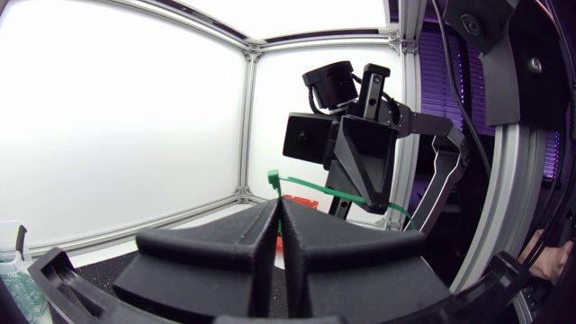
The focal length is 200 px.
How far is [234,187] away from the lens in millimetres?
1008

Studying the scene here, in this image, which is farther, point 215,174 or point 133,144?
point 215,174

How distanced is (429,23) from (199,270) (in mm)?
3119

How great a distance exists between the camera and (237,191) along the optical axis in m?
1.009

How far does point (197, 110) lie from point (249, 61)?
38.4 cm

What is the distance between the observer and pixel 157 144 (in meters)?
0.622

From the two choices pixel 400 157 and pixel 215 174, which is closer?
pixel 400 157

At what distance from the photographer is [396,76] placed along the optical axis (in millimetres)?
659

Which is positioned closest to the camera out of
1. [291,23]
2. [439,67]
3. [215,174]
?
[291,23]

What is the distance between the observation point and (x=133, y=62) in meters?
0.492

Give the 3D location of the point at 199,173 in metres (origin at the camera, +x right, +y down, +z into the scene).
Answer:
(-0.337, 0.111, 0.808)

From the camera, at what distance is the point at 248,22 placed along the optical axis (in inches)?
27.92

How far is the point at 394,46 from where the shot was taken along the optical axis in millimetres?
621

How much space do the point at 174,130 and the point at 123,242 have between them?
44.5 centimetres

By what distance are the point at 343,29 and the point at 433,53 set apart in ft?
7.087

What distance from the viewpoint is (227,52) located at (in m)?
0.851

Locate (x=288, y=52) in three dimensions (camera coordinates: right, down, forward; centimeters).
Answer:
(4.2, -44.0, 88.2)

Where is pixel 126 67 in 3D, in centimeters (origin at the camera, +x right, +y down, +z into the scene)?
(-48.1, -24.8, 47.4)

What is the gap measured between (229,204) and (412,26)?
3.437 feet

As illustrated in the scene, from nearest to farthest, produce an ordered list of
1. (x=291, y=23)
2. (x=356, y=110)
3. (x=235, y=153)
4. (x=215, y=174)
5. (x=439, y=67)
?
1. (x=356, y=110)
2. (x=291, y=23)
3. (x=215, y=174)
4. (x=235, y=153)
5. (x=439, y=67)

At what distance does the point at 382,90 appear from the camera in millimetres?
157

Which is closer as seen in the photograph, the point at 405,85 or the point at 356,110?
the point at 356,110

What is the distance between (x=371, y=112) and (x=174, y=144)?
27.83 inches
